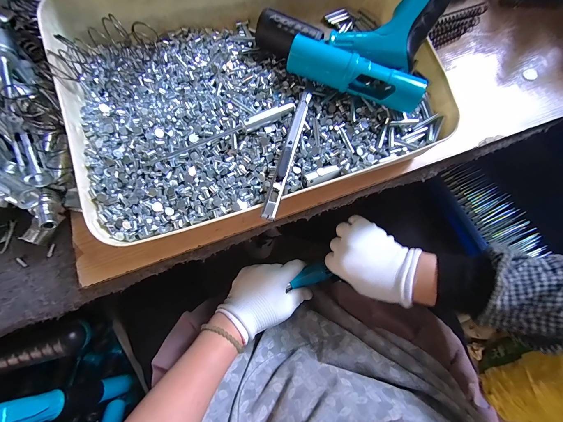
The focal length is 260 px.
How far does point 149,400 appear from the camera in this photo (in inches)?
10.46

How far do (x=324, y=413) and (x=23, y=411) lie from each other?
0.342 meters

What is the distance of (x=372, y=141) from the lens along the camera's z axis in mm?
236

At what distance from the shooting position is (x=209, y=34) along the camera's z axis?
269mm

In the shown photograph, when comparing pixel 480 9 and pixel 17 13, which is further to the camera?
pixel 480 9

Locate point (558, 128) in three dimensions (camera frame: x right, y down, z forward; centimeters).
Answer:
(53.2, -15.8, 49.0)

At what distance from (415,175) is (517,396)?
2.316 feet

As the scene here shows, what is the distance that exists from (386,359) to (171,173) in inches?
13.47

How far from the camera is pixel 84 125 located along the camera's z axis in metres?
0.216

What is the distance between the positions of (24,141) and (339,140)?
0.267 m

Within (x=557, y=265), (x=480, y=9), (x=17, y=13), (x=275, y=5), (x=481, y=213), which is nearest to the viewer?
(x=17, y=13)

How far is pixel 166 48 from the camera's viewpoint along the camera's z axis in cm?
25.9

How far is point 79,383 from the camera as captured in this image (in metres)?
0.417

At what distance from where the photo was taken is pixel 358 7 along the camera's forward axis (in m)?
0.298

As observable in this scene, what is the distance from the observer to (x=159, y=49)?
0.845 feet

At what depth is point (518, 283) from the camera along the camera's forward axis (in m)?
0.244

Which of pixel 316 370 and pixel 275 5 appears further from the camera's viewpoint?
pixel 316 370

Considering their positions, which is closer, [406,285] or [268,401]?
[406,285]

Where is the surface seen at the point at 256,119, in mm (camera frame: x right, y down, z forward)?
(-21, -77, 215)

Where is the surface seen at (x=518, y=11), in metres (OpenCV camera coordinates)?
(0.303, -0.256, 0.328)

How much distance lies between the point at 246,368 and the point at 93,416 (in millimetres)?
287

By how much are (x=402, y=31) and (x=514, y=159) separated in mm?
611

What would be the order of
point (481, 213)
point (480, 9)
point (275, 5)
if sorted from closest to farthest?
point (275, 5) → point (480, 9) → point (481, 213)
